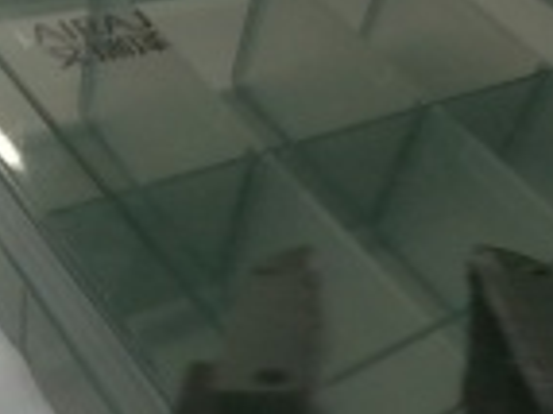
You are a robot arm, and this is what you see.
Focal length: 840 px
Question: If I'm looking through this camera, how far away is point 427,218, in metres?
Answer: About 0.197 m.

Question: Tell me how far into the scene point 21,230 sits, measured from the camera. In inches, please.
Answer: About 5.4 in.

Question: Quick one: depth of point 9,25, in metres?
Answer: About 0.187 m.

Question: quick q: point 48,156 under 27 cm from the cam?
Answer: Yes.

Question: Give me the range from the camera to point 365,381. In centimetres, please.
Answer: About 11.8 cm.

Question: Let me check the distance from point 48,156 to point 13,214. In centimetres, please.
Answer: About 1.7 cm.

